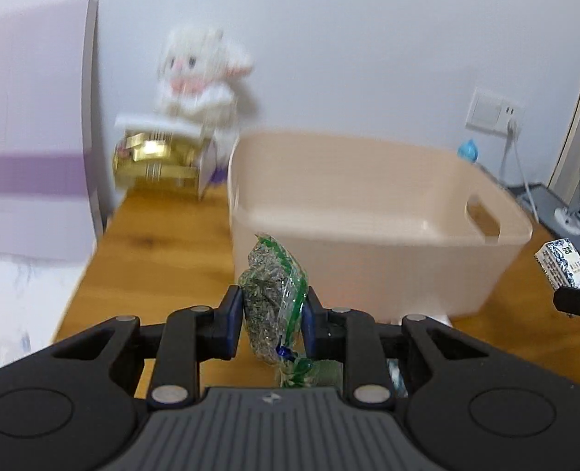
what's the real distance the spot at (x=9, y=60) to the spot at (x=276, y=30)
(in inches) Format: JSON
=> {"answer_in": 20.5}
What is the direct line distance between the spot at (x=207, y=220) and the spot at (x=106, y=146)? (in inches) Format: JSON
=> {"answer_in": 14.3}
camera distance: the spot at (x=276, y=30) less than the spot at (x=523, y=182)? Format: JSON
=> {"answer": true}
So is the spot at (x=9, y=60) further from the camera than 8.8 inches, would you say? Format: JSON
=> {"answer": true}
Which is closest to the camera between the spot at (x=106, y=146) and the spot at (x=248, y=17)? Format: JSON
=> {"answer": "spot at (x=248, y=17)"}
